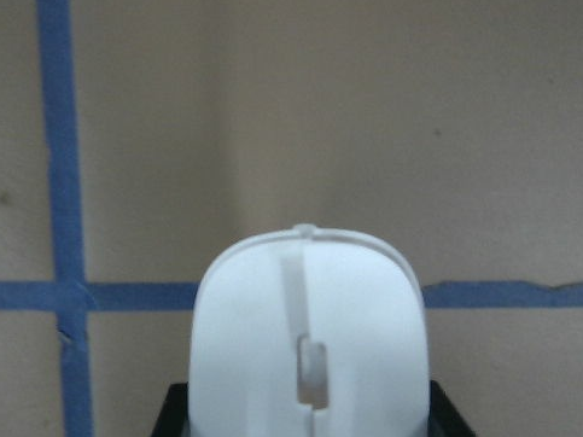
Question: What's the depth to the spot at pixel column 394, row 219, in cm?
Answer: That's 19.3 cm.

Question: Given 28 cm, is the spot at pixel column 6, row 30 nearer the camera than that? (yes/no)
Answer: Yes.

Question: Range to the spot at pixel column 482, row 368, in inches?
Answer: It's about 8.2 in away.

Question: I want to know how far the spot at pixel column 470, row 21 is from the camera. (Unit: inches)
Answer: About 7.2 in.

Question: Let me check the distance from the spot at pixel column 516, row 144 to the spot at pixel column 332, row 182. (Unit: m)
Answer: My estimate is 0.064 m.

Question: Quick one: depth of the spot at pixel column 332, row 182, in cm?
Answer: It's about 18.8 cm away.

